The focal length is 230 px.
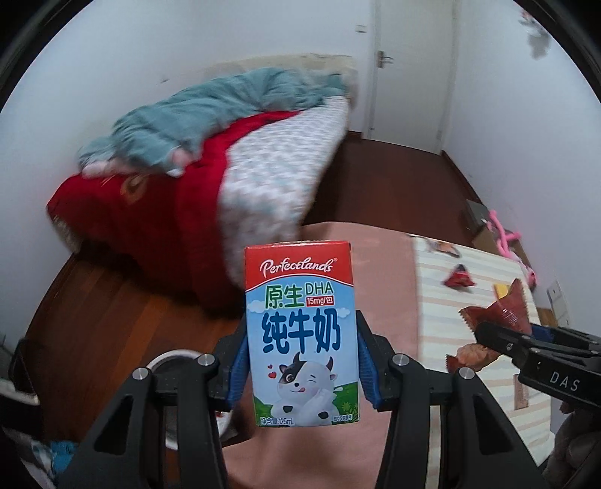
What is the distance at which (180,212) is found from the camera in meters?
0.53

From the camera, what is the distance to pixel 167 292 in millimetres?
855

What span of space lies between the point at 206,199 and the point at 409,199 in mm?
1283

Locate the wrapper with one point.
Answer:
(500, 312)

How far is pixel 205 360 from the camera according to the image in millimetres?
73

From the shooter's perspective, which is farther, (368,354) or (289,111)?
(289,111)

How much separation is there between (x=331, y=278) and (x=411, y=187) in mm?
1648

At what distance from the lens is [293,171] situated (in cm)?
57.6

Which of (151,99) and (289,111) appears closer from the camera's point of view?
(289,111)

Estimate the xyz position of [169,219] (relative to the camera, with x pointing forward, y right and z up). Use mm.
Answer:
(558, -370, 98)

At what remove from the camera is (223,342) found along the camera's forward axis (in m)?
0.09

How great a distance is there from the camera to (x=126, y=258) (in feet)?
3.21

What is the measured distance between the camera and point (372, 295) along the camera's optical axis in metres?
0.38

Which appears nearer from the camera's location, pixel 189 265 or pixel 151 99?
pixel 189 265

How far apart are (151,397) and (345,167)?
1.75 metres

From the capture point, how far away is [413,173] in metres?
1.64

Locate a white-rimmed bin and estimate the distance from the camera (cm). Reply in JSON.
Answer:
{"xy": [177, 355], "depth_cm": 44.5}

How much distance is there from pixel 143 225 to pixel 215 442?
747 millimetres

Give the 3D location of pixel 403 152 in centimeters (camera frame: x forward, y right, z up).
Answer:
(195.2, 99.1, 100.5)
